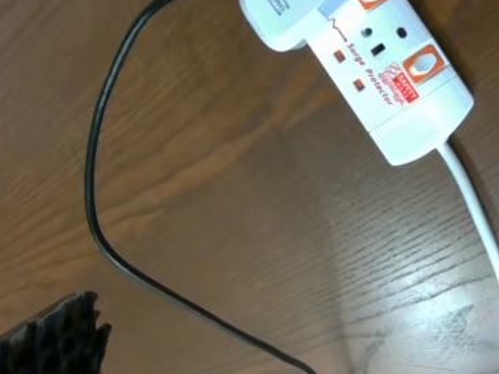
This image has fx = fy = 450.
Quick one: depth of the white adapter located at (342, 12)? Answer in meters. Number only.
0.279
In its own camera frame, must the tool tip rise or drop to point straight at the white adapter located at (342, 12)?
up
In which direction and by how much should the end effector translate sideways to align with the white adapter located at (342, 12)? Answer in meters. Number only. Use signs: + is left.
-0.025
